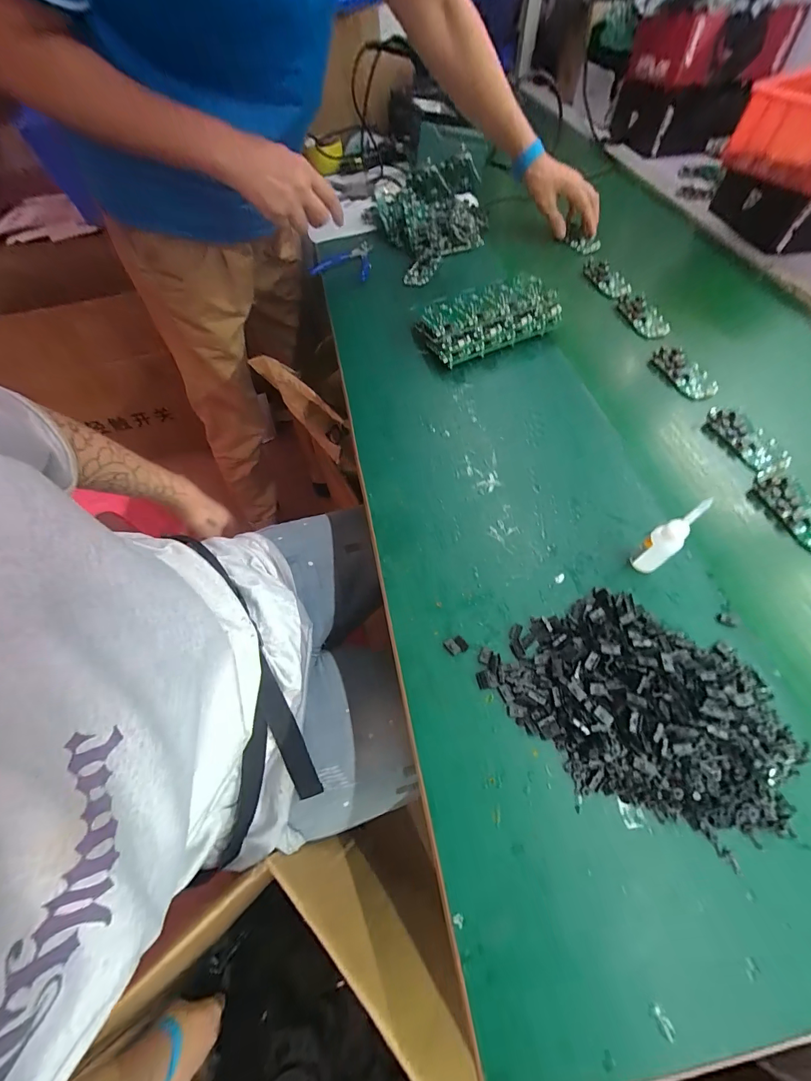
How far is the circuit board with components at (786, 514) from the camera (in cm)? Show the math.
Edge pixels: (748, 491), (810, 551)
Physical size across the view ≈ 8.7 cm
Apparent size = sqrt((810 - 748)^2 + (551 - 491)^2) = 86 px
Focal length ≈ 390 px
Distance from the camera = focal length * physical size / apparent size = 390 * 8.7 / 86 = 39.5 cm
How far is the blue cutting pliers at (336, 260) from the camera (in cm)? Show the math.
Edge pixels: (310, 274), (369, 250)
Physical size across the view ≈ 11.4 cm
Apparent size = sqrt((369 - 310)^2 + (274 - 250)^2) = 64 px
Distance from the camera = focal length * physical size / apparent size = 390 * 11.4 / 64 = 69.5 cm
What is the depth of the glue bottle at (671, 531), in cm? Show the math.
Edge pixels: (636, 571), (710, 498)
Physical size across the view ≈ 8.7 cm
Apparent size = sqrt((710 - 636)^2 + (571 - 498)^2) = 104 px
Distance from the camera = focal length * physical size / apparent size = 390 * 8.7 / 104 = 32.6 cm
